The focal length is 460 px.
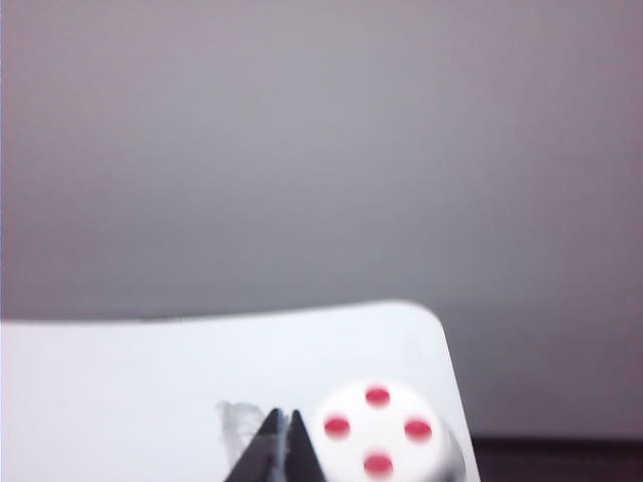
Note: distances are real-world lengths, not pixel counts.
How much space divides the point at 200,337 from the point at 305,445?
41.9 centimetres

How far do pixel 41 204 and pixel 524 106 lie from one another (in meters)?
0.820

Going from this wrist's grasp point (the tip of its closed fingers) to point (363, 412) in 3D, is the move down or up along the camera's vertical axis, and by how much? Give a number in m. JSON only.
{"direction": "down", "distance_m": 0.069}

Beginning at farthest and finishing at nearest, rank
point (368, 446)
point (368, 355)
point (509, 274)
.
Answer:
point (509, 274), point (368, 355), point (368, 446)

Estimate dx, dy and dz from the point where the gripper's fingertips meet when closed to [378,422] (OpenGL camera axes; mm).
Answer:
(40, -73, -180)

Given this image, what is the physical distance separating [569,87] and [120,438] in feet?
2.276

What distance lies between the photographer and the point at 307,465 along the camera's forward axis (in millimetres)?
79

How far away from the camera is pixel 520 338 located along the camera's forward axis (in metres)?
0.893

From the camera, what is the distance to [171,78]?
68.5 centimetres

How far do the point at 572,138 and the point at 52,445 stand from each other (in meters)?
0.740

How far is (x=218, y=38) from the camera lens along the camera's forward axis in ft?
2.137

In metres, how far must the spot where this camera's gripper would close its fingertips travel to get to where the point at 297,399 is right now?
0.320

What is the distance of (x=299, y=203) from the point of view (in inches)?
30.54

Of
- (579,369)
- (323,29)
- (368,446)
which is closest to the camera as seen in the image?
(368,446)

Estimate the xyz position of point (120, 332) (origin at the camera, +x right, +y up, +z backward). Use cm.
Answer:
(-22.4, -10.1, -49.6)

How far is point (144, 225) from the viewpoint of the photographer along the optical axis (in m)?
0.824

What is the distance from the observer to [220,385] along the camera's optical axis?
0.419 meters

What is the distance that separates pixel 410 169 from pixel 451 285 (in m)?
0.245

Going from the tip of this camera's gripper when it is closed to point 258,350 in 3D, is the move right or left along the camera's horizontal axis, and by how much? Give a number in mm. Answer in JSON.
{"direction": "left", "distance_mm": 59}

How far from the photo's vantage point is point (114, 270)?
2.906 ft

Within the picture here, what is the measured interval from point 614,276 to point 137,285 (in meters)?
0.881

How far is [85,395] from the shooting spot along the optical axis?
0.419m

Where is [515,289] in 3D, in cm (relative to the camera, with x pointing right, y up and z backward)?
(34.2, -9.1, -83.2)

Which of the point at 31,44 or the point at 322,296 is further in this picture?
the point at 322,296

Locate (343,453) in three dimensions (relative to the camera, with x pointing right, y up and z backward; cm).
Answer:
(0.9, -12.0, -25.8)

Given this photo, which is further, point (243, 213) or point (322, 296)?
point (322, 296)

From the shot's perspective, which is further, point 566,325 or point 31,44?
point 566,325
